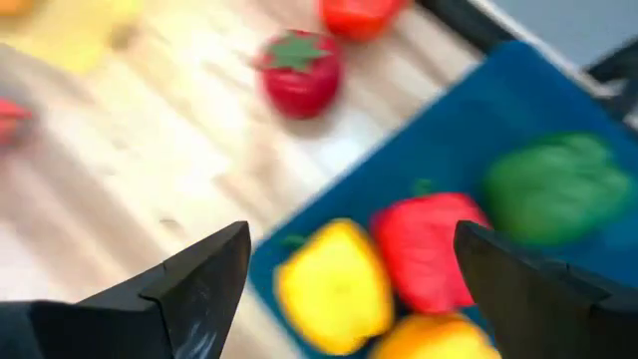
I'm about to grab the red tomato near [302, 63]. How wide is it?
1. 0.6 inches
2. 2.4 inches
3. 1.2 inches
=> 2.
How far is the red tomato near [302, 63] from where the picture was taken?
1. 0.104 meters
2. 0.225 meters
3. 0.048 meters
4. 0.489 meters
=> 2.
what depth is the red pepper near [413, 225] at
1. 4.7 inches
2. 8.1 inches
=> 2.
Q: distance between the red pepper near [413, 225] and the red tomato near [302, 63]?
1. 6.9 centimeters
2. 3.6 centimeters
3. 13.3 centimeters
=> 3.
